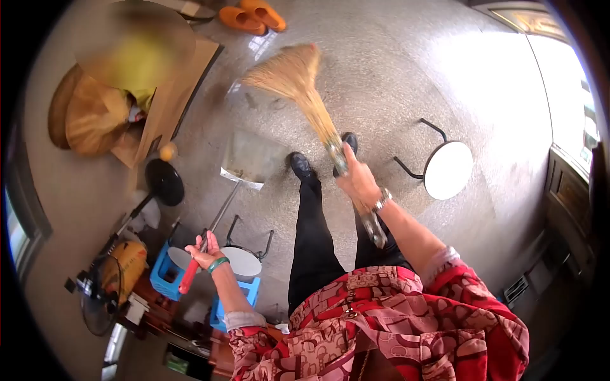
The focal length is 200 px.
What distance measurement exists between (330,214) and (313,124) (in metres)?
0.762

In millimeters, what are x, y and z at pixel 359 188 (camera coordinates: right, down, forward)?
(109, -3, 387)

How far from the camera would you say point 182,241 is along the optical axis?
1322 mm

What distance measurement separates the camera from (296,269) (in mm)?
539

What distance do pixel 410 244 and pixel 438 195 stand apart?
605mm

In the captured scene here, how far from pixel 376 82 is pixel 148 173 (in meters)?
1.507

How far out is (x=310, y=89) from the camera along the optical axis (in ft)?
1.656

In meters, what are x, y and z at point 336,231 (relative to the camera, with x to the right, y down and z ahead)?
(0.199, 0.268, 1.243)

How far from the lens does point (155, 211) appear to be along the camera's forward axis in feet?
3.687

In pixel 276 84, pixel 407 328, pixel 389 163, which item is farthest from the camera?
pixel 389 163

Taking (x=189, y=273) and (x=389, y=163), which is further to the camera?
(x=389, y=163)

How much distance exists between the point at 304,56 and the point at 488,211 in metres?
1.779

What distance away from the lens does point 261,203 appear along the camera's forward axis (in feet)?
3.760

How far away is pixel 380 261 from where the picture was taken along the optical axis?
474mm

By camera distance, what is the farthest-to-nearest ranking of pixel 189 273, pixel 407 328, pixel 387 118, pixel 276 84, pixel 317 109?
pixel 387 118 > pixel 276 84 > pixel 317 109 > pixel 189 273 > pixel 407 328

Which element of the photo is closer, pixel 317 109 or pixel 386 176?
pixel 317 109

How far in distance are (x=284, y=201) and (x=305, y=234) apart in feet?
1.755

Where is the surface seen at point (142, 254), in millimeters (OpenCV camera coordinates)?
(-1354, 537, 1134)

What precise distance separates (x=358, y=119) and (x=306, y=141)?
277 millimetres

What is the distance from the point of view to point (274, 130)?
892mm

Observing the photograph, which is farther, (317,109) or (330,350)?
(317,109)

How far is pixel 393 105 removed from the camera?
0.803m

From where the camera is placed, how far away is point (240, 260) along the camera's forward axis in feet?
3.319
